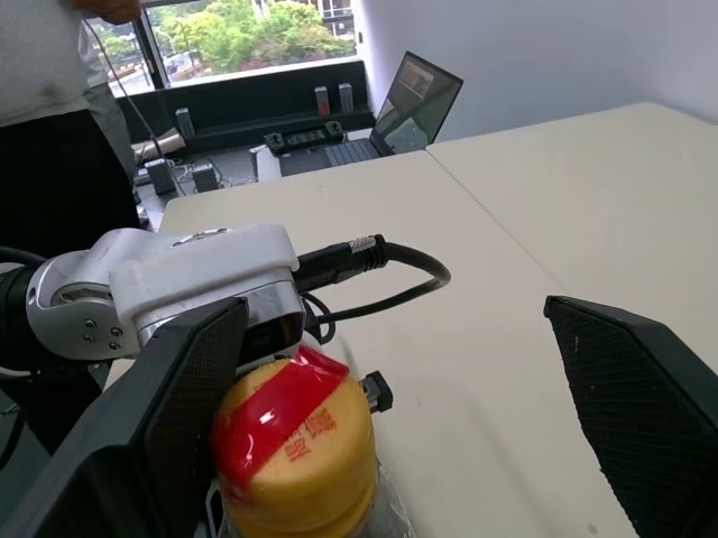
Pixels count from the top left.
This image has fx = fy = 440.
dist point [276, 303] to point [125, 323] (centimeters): 4
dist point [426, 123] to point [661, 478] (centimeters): 98
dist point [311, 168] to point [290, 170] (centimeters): 5
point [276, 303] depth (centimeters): 11
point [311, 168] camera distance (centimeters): 101
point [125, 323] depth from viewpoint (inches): 4
